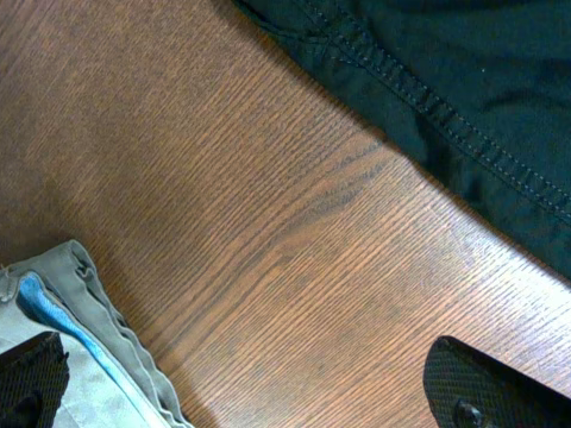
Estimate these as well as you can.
### Give the straight-line distance between the cloth located at (488,79) and the tool tip. Measure in m. Just the number.
0.163

